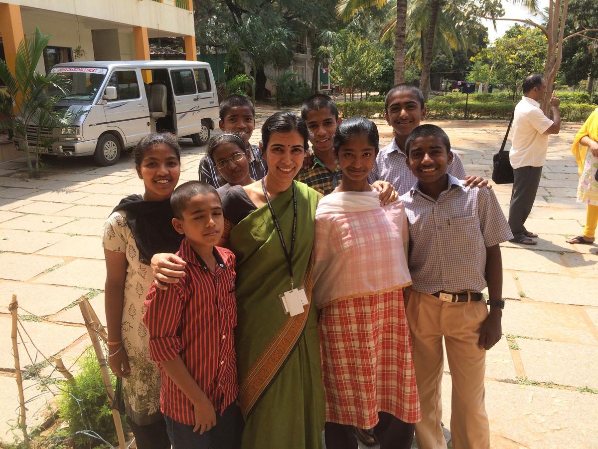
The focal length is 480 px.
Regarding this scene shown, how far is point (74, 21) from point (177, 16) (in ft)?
10.2

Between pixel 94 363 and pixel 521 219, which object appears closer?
pixel 94 363

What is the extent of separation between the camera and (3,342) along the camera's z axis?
3.30m

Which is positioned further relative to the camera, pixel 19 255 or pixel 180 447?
pixel 19 255

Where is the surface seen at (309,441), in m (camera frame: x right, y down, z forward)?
(0.04, 0.80, 1.75)

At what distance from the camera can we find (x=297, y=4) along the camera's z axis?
24.0 meters

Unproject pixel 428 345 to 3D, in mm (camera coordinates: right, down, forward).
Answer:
(557, 518, 2041)

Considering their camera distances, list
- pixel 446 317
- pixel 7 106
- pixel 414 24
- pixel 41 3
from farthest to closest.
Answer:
pixel 414 24 → pixel 41 3 → pixel 7 106 → pixel 446 317

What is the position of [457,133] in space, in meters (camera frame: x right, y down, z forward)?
(4.71, -2.69, 14.16)

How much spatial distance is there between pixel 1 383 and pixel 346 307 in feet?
7.55

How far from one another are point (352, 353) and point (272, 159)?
2.60 feet

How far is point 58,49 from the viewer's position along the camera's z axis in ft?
40.0

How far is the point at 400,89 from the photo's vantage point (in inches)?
102

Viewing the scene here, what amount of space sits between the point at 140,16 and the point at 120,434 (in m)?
12.9

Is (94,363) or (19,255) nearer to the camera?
(94,363)

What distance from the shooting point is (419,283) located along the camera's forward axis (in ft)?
6.52

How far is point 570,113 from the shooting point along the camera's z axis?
16438 mm

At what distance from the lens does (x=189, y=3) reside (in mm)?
14977

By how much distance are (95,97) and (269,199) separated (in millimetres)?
8255

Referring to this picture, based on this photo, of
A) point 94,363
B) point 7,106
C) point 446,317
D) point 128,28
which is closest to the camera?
point 446,317

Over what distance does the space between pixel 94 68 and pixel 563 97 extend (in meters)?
21.0

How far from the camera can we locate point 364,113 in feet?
59.0

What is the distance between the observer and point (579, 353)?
10.2 ft
